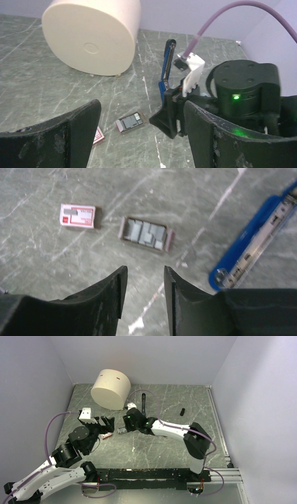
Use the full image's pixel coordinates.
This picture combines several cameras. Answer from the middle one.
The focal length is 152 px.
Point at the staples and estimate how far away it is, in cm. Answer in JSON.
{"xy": [145, 233], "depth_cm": 23.9}
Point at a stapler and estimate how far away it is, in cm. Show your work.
Position in the image: (257, 240)
Endpoints: (245, 226), (268, 244)
Size in the image = sqrt((268 - 245)**2 + (244 - 226)**2) = 29 px
True size ~ 3.7 cm
Distance = focal length * true size / size in the image = 152 * 3.7 / 29 = 19.4 cm
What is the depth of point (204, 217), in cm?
22.9
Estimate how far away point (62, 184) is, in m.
0.279
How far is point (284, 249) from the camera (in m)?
0.209
